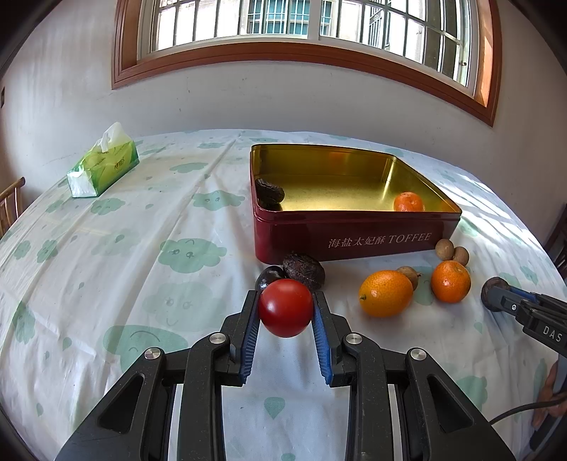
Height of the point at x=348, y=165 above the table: 2 cm
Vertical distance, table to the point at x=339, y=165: 2 cm
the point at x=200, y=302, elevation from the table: 0 cm
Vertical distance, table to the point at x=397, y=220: 4 cm
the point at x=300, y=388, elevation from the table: 0 cm
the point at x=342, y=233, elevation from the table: 3 cm
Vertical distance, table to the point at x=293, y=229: 4 cm
